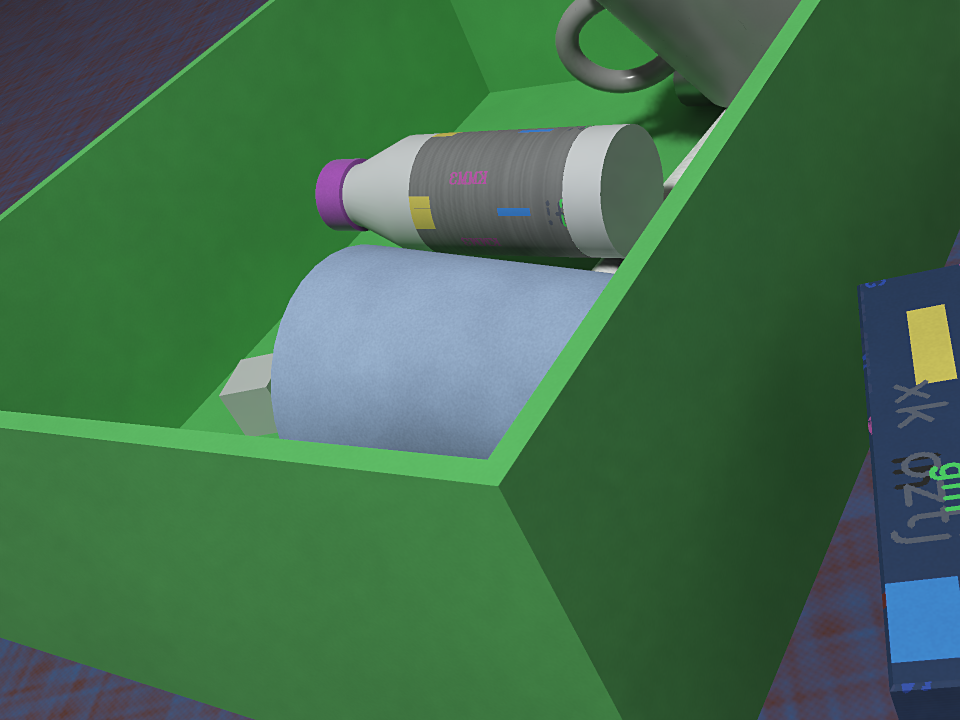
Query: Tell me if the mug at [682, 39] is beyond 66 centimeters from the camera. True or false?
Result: False
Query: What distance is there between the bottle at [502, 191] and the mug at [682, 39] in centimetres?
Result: 10.1
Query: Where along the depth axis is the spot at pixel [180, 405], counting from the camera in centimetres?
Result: 50.8
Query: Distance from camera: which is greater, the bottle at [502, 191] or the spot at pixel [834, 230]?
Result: bottle at [502, 191]
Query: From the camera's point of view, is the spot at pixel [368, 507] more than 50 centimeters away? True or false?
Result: False
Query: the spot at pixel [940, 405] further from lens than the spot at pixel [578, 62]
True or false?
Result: False
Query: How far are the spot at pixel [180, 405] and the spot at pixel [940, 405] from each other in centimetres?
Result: 35.0
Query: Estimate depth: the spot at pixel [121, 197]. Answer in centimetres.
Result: 48.2
